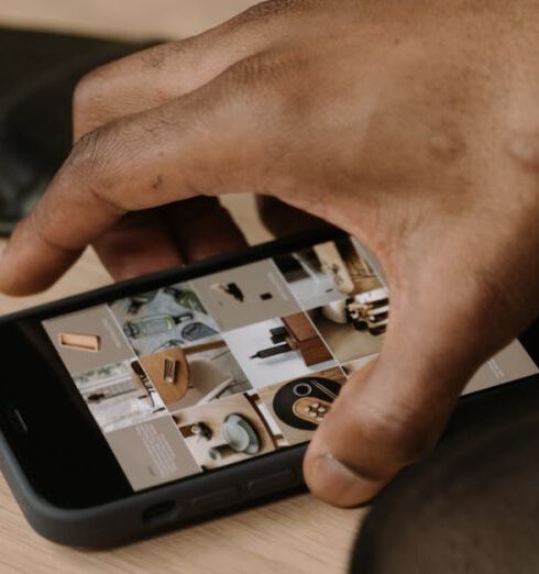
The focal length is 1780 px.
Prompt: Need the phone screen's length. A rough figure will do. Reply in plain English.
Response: Tip to tip, the phone screen measures about 96 mm.

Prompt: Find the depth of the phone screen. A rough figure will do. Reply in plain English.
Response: From the look of it, the phone screen is 389 mm from the camera.

